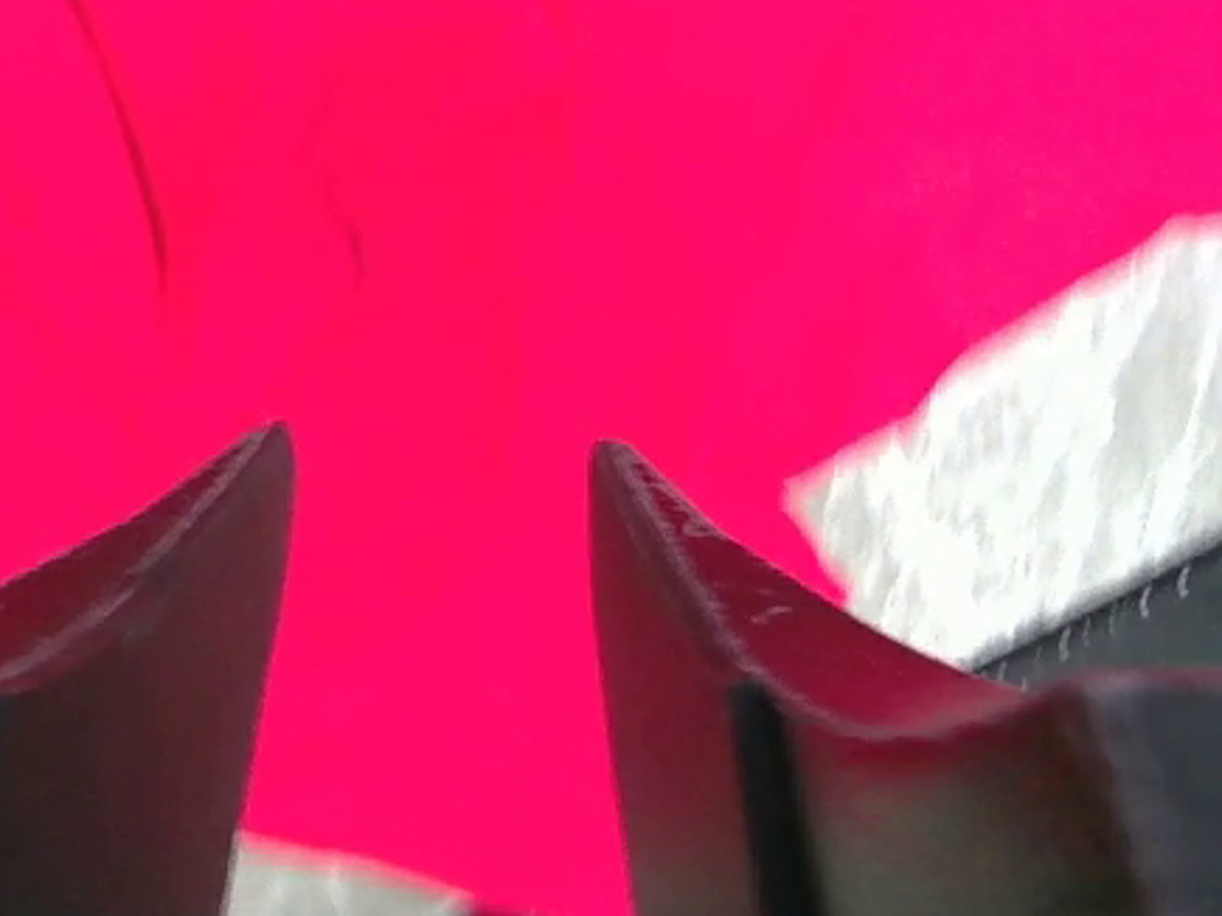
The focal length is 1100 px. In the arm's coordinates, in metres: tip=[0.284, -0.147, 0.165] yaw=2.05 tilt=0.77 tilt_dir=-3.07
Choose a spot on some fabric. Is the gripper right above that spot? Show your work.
Fabric: pixel (470, 66)
Where the gripper would land: (263, 293)
Error right in the picture ≈ 0.054 m
Error up in the picture ≈ 0.059 m
Picture right, in the arm's axes = (cos(yaw), sin(yaw)) = (cos(2.05), sin(2.05)) = (-0.461, 0.887)
Picture up, in the arm's axes = (-sin(yaw), cos(yaw)) = (-0.887, -0.461)
Move = error right × picture right + error up × picture up = 0.054 × (-0.461, 0.887) + 0.059 × (-0.887, -0.461) = (-0.077, 0.021) m
Goal = tip + move = (0.284, -0.147) + (-0.077, 0.021) = (0.207, -0.126) m
Distance to move = √((-0.077)² + 0.021²) = 0.080 m
Lined up (within 0.02 m)? 0.080 ≥ 0.02, so no
